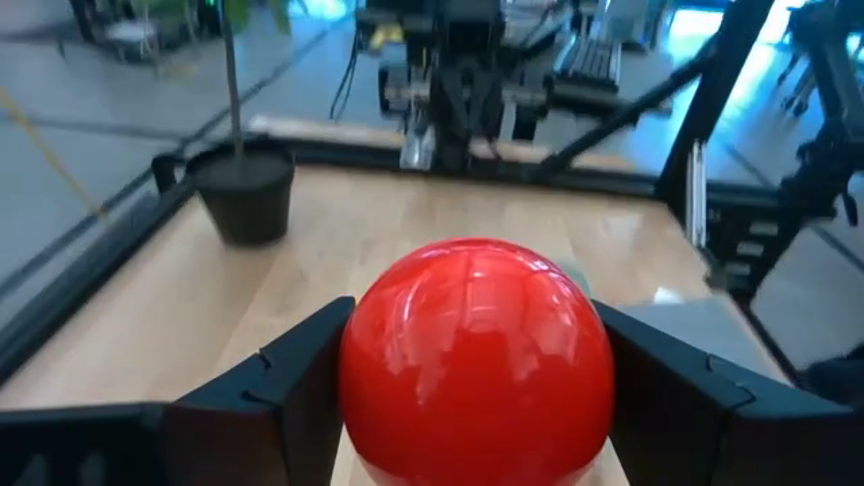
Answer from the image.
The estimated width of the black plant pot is 10.5 centimetres.
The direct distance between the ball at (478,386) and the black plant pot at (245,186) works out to 45.5 centimetres.
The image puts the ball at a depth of 6.7 centimetres.
